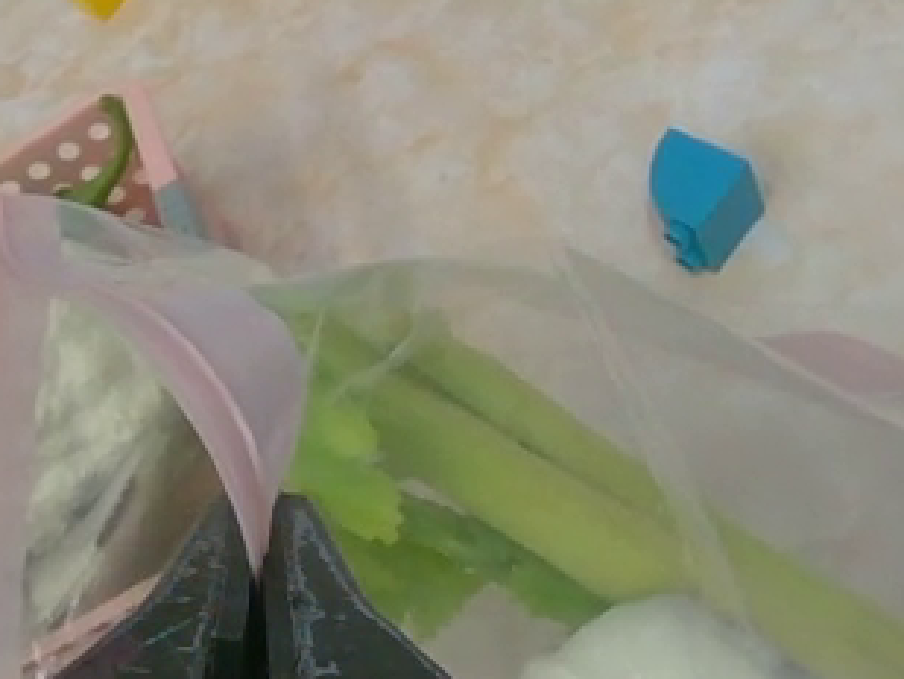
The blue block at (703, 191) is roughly 37mm across.
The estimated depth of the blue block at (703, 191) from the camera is 410mm.
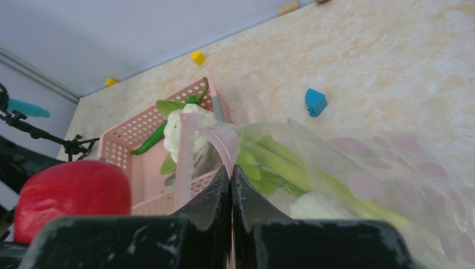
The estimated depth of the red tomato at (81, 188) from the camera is 153mm.
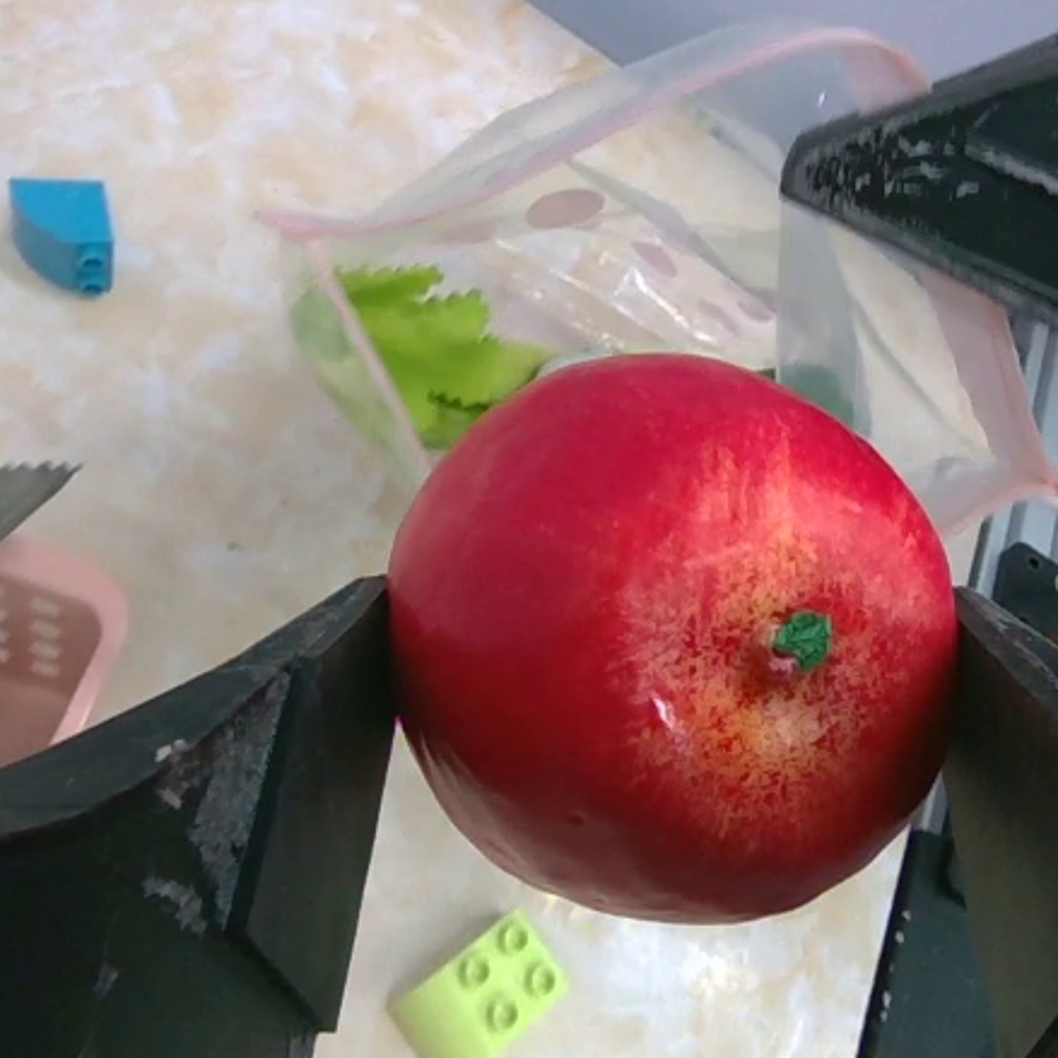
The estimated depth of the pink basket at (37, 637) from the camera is 299mm.
